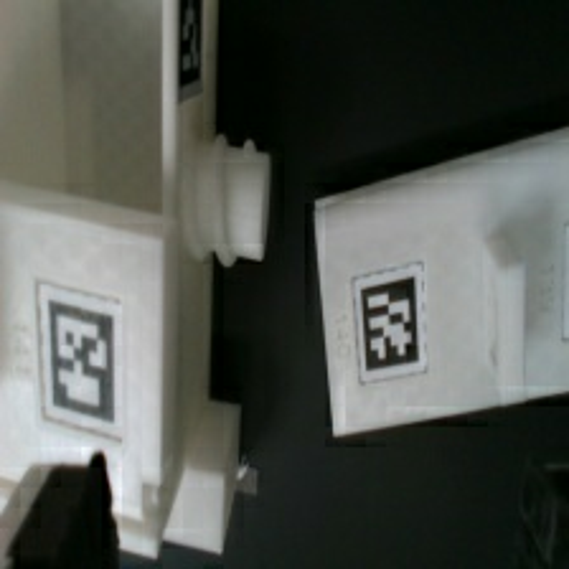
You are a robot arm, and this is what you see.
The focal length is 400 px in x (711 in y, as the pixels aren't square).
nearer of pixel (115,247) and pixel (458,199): Pixel (115,247).
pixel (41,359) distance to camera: 12.0 cm.
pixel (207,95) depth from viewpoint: 14.3 cm.
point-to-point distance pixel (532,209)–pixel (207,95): 11.8 cm.
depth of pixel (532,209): 14.4 cm.
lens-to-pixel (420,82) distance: 14.9 cm.
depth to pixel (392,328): 15.5 cm.
